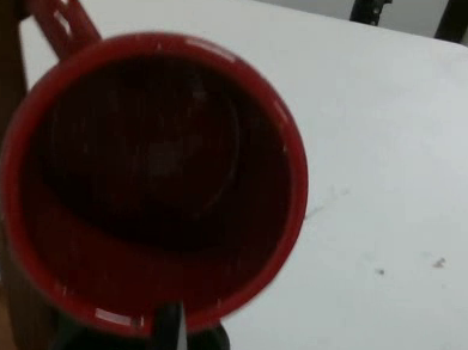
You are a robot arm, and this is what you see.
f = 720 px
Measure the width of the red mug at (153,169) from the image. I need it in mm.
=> 97mm
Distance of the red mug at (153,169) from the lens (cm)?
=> 31.4cm
